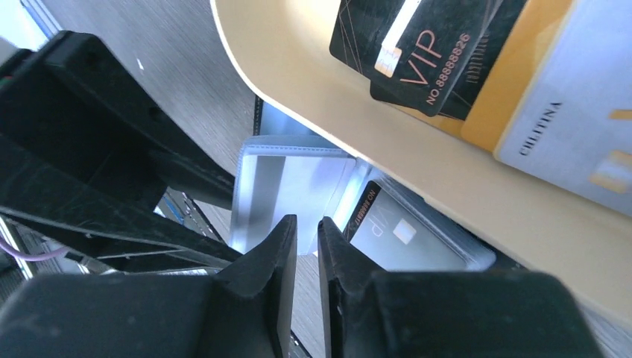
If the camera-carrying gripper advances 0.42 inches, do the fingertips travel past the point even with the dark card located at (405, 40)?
no
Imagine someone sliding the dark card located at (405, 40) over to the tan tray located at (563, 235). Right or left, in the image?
right
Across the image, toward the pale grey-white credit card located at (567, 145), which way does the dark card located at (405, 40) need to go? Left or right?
right
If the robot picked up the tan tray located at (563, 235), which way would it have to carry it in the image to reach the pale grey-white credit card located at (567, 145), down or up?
up
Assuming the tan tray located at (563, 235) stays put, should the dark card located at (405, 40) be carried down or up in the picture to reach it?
down
